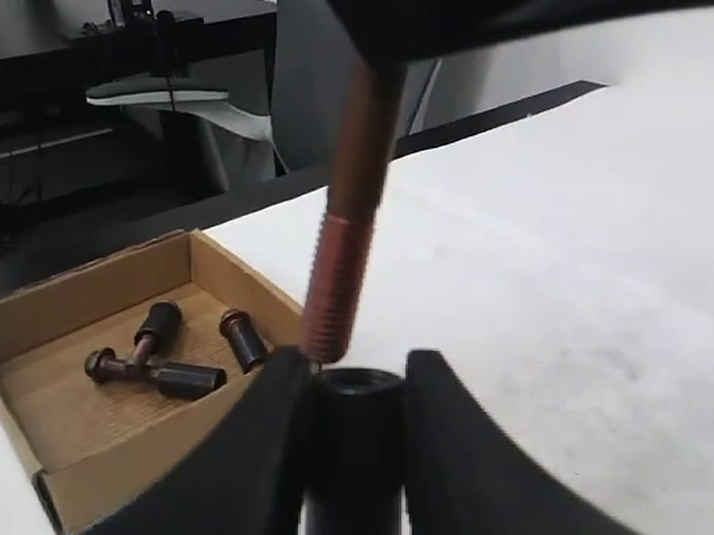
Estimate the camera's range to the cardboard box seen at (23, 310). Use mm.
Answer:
408 mm
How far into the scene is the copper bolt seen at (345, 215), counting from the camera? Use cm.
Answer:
10.4 cm
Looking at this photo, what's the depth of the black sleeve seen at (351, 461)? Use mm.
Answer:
110 mm
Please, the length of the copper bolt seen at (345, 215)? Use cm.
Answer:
4.9 cm
